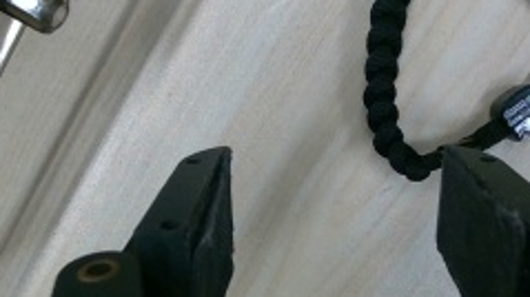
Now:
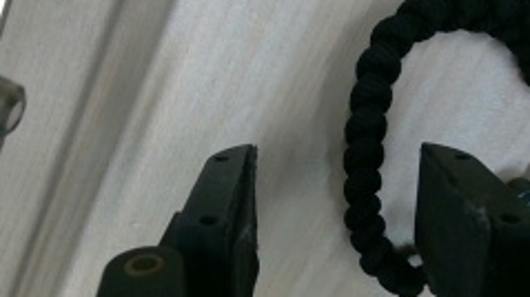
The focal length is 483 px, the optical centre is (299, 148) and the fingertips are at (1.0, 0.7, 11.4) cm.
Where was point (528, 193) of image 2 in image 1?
out of view
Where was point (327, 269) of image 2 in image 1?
[341, 160]
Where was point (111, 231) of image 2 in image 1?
[151, 103]
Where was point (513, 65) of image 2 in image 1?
out of view
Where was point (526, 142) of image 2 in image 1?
[527, 52]
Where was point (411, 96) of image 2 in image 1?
out of view
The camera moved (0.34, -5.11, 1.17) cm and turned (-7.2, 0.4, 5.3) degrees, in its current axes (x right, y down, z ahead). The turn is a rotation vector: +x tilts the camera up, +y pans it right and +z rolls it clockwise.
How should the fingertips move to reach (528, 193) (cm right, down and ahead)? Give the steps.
Same point in image 1: out of view, so can't triangulate
Estimated depth: about 12.3 cm
Right of the camera = (x - centre x) * depth / focal length = (528 - 299) * 12.3 / 483 = 5.8 cm
Down from the camera = (y - centre y) * depth / focal length = (193 - 148) * 12.3 / 483 = 1.1 cm
From the fingertips = (right, down, depth) - fingertips = (5.8, 1.1, 12.3) - (1.0, 0.7, 11.4) = (4.8, 0.4, 0.9) cm
Between the fingers? maybe
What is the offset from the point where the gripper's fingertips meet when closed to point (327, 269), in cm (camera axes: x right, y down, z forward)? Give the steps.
Same point in image 1: (341, 160)
Lens distortion: small
Corrected for the turn = (341, 160) rotated by (7.2, -0.4, -5.3) degrees = (336, 95)
Shift in y = 95 - 269 = -174 px
Pixels from centre = 95 - 148 = -53 px
Depth = (focal length * move down - pixels from centre * move ahead) / shift = (483 * (-5.11) - (-53) * 1.17) / (-174) = (-2468.13 - (-62.01)) / (-174) = -2406.12 / (-174) = 13.8 cm
Right of the camera = (x - centre x) * depth / focal length = (327 - 299) * 13.8 / 483 = 0.8 cm
Down from the camera = (y - centre y) * depth / focal length = (269 - 148) * 13.8 / 483 = 3.5 cm
From the fingertips = (right, down, depth) - fingertips = (0.8, 3.5, 13.8) - (1.0, 0.7, 11.4) = (-0.2, 2.8, 2.4) cm
Between the fingers? no
